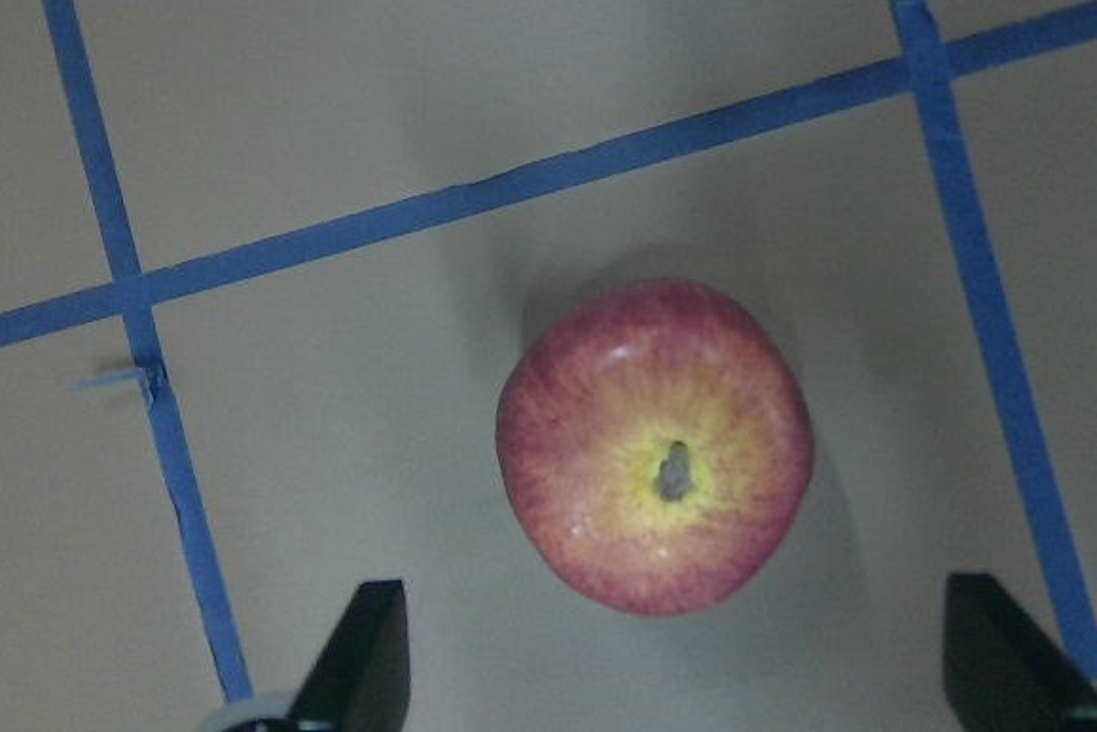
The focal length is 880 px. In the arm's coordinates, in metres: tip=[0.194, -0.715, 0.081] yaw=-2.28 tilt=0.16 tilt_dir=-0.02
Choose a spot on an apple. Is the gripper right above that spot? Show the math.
Apple: pixel (654, 427)
Going straight down, the gripper lands at: (677, 528)
Error right in the picture ≈ -0.005 m
Error up in the picture ≈ 0.023 m
Picture right, in the arm's axes = (cos(yaw), sin(yaw)) = (cos(-2.28), sin(-2.28)) = (-0.651, -0.759)
Picture up, in the arm's axes = (-sin(yaw), cos(yaw)) = (0.759, -0.651)
Move = error right * picture right + error up * picture up = -0.005 * (-0.651, -0.759) + 0.023 * (0.759, -0.651) = (0.021, -0.011) m
New position = tip + move = (0.194, -0.715) + (0.021, -0.011) = (0.215, -0.726) m
Length of the move = sqrt(0.021^2 + (-0.011)^2) = 0.024 m
Lined up (within 0.02 m)? 0.024 >= 0.02, so no
